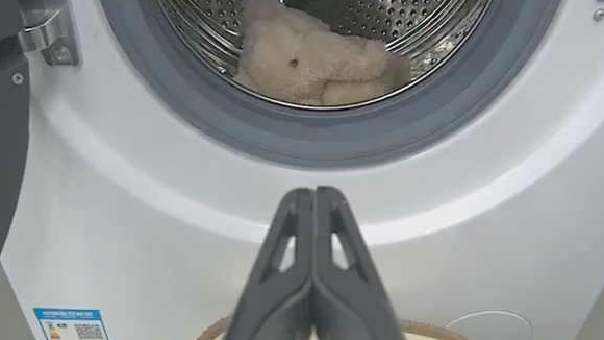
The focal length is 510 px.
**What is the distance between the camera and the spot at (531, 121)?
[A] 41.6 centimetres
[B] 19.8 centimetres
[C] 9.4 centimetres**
[A]

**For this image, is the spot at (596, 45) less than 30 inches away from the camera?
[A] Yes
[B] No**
[A]

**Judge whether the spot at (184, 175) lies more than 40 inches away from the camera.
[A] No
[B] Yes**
[A]

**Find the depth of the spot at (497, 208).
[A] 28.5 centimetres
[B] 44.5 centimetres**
[B]

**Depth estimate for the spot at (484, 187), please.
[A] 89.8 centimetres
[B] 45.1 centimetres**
[B]

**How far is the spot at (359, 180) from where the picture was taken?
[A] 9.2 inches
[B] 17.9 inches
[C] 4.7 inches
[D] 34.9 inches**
[B]

